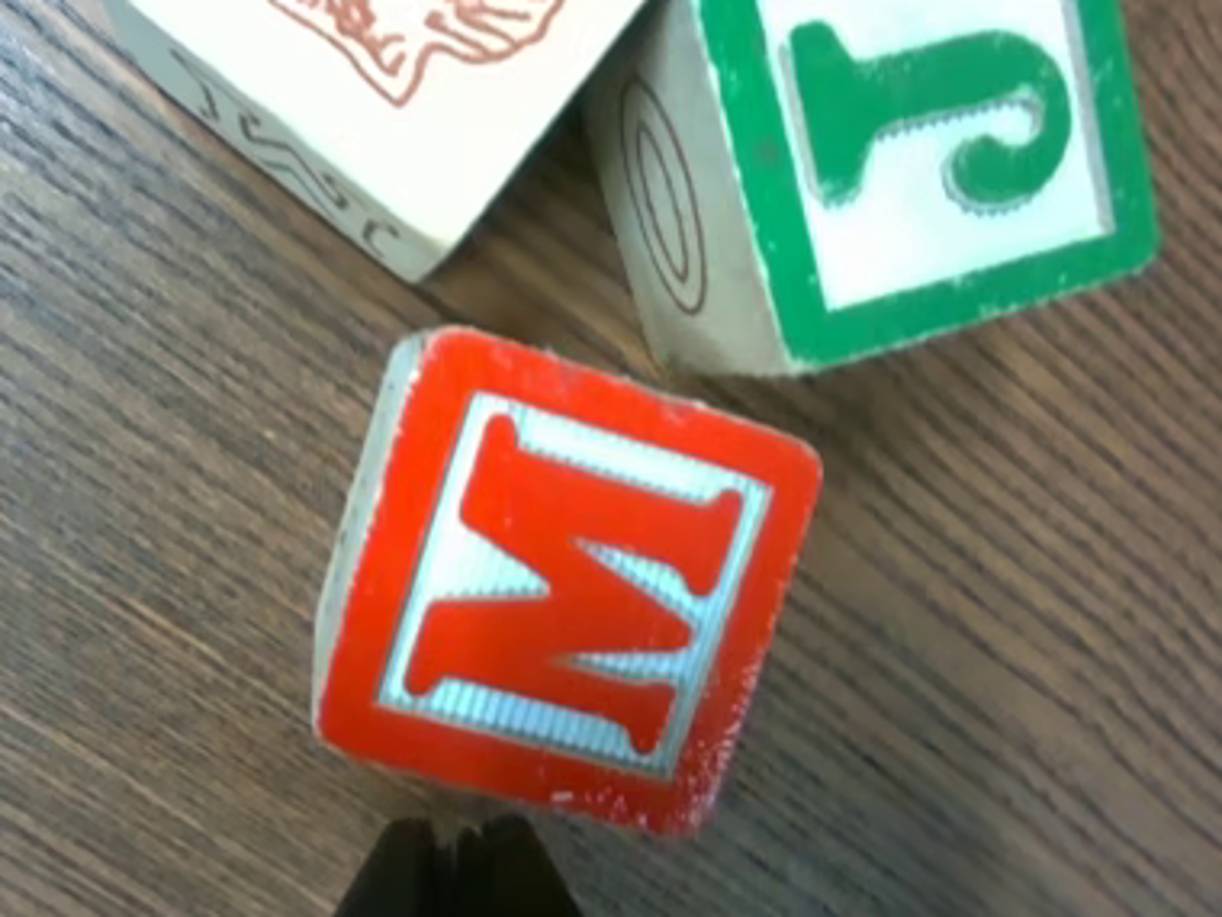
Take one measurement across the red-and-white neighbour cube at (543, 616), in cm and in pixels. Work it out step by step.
True span ~ 3.0 cm
Opposite edges: (486, 794), (619, 381)
Span in the image = sqrt((619 - 486)**2 + (794 - 381)**2) = 434 px
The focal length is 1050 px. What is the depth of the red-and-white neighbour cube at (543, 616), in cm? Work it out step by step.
Distance = focal length * true span / span in the image = 1050 * 3.0 / 434 = 7.3 cm
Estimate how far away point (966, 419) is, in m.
0.106
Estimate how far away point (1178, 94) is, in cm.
10.5
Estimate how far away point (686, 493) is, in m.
0.072
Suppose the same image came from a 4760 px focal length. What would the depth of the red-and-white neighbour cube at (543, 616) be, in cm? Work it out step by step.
Distance = focal length * true span / span in the image = 4760 * 3.0 / 434 = 32.9 cm
